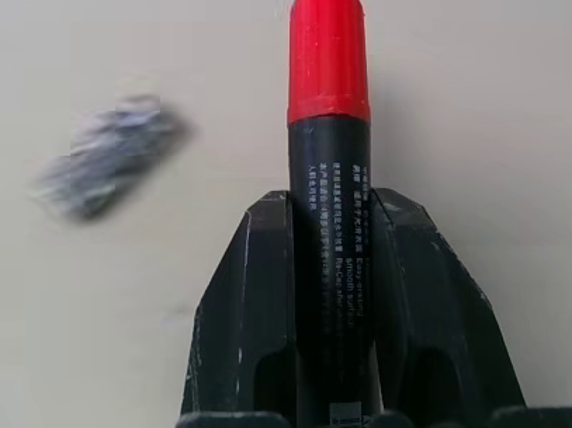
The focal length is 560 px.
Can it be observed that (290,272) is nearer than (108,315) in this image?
Yes

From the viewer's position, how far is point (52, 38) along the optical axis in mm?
195

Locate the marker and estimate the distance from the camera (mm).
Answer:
(329, 108), 116 mm

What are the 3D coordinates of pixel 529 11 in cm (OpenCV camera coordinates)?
(9.7, -8.1, 21.4)

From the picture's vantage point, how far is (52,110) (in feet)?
0.62

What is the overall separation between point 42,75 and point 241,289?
0.470ft

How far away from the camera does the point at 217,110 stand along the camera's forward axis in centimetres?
19.5

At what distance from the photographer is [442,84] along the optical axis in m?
0.20

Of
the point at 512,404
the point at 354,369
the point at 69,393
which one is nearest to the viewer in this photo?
the point at 512,404

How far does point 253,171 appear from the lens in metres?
0.19

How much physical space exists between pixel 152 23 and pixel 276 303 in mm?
149

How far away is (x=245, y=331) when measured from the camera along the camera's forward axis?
0.268 ft

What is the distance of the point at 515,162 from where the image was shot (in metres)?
0.20

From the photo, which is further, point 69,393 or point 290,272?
point 69,393

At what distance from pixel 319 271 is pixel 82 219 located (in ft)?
0.34

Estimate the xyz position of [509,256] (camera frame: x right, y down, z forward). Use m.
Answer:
(0.077, 0.014, 0.191)

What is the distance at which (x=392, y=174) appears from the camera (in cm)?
19.4
